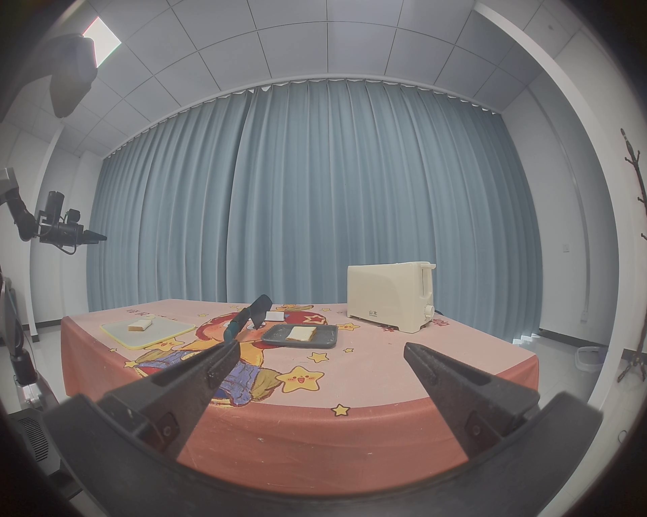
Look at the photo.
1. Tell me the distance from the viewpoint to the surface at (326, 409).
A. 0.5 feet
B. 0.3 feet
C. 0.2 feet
A.
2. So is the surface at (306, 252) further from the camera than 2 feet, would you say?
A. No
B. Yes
B.
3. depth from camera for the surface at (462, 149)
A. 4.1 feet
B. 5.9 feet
A.
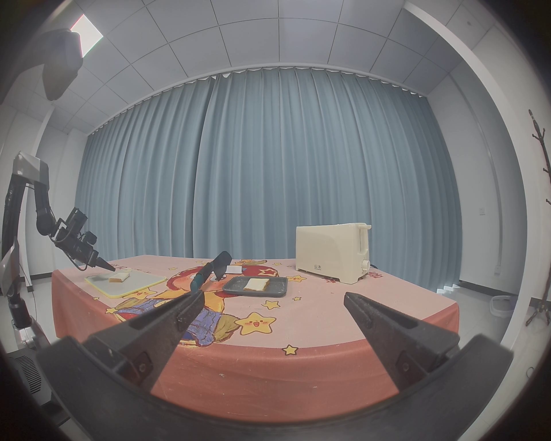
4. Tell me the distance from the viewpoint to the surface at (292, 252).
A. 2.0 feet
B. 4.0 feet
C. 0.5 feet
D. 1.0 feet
B.
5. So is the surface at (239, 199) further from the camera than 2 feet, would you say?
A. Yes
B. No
A.
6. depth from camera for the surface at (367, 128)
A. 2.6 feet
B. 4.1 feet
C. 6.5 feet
B.
